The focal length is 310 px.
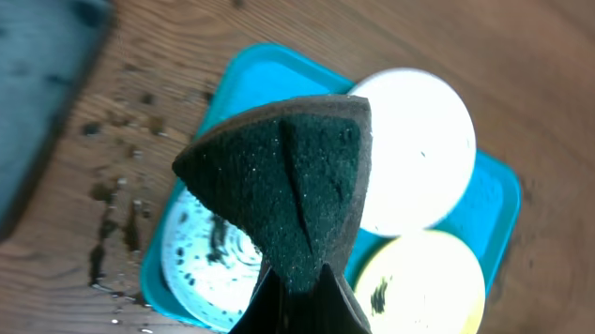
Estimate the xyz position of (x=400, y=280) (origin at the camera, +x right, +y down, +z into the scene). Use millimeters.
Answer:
(129, 143, 379)

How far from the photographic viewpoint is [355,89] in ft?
1.048

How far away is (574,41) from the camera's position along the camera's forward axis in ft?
1.431

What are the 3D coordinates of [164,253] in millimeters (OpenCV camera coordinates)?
(-135, 88, 308)

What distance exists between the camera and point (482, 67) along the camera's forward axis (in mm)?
400

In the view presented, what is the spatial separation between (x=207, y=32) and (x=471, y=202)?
1.258 ft

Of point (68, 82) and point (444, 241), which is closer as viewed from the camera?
point (68, 82)

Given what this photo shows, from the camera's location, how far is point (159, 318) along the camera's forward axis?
318mm

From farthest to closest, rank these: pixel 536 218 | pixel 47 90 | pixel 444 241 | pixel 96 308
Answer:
pixel 536 218 → pixel 444 241 → pixel 96 308 → pixel 47 90

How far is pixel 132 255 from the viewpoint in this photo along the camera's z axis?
1.013ft

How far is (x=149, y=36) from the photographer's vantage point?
0.304 m

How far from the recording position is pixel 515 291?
1.414ft

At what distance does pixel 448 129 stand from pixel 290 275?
13.80 inches

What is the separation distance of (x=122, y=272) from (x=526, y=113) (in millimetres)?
543

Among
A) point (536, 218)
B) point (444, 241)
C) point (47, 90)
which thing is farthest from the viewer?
point (536, 218)

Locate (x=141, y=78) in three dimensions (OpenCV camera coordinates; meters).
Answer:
(-0.156, -0.089, 0.303)

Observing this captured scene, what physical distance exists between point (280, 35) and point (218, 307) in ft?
0.996

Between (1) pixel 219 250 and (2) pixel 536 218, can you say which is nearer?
(1) pixel 219 250

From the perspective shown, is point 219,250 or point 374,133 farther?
point 374,133

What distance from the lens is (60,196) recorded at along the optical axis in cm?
29.1

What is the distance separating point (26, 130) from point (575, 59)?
2.240 feet

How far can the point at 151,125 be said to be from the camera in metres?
0.308

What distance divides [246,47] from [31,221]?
270 mm
